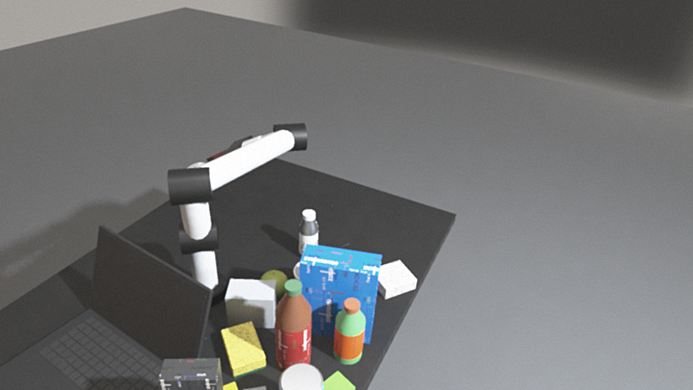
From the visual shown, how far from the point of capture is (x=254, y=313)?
3.234ft

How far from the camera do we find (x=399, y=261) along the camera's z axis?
3.846ft

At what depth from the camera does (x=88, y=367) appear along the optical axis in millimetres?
890

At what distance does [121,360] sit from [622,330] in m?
1.959

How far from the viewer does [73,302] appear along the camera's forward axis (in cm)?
103.5

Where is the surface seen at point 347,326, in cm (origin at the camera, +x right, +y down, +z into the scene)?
(0.2, 24.9, 89.1)

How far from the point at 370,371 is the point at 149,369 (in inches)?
16.75

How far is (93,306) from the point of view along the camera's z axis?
1002 mm

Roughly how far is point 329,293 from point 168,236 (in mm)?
544

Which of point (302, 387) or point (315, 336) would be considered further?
point (315, 336)

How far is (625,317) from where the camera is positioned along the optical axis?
2.059 m

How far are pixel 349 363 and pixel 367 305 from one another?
4.95 inches

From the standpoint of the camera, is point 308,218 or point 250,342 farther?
point 308,218

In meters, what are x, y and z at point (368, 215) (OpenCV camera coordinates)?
(0.065, 0.060, 1.379)

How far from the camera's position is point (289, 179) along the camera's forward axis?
1.517 m

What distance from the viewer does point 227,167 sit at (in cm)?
93.3

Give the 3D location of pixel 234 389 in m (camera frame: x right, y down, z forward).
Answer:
(-0.201, 0.349, 0.843)

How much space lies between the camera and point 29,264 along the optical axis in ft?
6.915

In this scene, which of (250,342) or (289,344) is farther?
(250,342)

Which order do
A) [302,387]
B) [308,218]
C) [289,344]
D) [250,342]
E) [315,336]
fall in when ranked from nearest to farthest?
[302,387] → [289,344] → [250,342] → [315,336] → [308,218]

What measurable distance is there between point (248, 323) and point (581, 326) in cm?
160.5

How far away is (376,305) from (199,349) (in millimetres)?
407

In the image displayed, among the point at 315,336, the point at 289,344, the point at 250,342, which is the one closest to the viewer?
the point at 289,344
